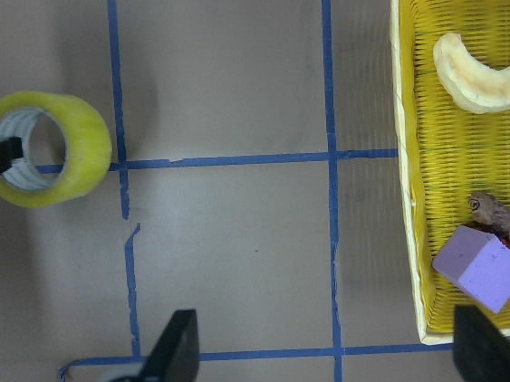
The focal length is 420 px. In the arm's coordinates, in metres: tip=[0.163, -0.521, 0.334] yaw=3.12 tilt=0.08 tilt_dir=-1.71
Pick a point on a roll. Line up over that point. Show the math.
Roll: pixel (24, 187)
Going straight down, the gripper lands at: (302, 209)
Offset right in the picture ~ -0.274 m
Offset up in the picture ~ 0.036 m
Picture right, in the arm's axes = (cos(yaw), sin(yaw)) = (cos(3.12), sin(3.12)) = (-1.000, 0.022)
Picture up, in the arm's axes = (-sin(yaw), cos(yaw)) = (-0.022, -1.000)
Move = offset right * picture right + offset up * picture up = -0.274 * (-1.000, 0.022) + 0.036 * (-0.022, -1.000) = (0.273, -0.042) m
Goal = tip + move = (0.163, -0.521) + (0.273, -0.042) = (0.436, -0.563) m
Distance to move = sqrt(0.273**2 + (-0.042)**2) = 0.276 m
Already lined up (within 0.02 m)? 0.276 >= 0.02, so no
